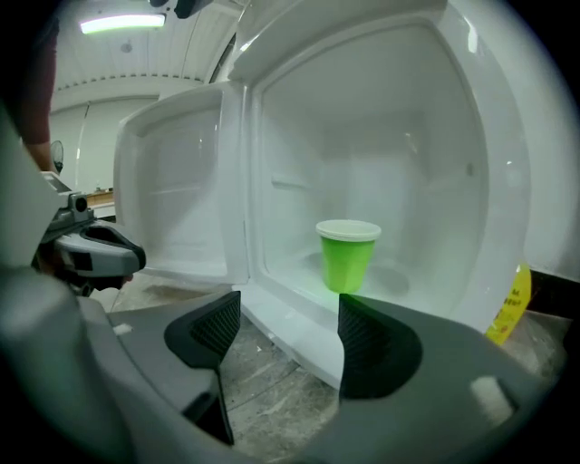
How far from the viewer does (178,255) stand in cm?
23.4

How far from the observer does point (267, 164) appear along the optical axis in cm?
19.3

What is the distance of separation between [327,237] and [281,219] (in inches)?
3.97

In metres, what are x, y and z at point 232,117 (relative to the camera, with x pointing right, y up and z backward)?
(-0.084, 0.168, -0.166)

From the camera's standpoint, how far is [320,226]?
15.9 centimetres

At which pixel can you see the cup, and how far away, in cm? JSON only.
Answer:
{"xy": [349, 255], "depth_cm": 13.6}

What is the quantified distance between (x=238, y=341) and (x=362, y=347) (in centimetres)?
18.4

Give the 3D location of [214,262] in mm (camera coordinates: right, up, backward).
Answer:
(-136, -64, -233)

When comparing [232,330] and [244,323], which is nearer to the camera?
[232,330]

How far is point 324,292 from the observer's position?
15.8cm

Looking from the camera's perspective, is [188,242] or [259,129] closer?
[259,129]

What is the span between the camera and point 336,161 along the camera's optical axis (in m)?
0.254

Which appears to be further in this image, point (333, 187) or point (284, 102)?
point (333, 187)

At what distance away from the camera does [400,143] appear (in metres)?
0.166

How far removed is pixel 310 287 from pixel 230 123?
0.861 ft

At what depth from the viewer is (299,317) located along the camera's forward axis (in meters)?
0.154

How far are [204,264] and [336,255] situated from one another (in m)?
0.234

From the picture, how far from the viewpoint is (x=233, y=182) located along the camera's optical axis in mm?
186
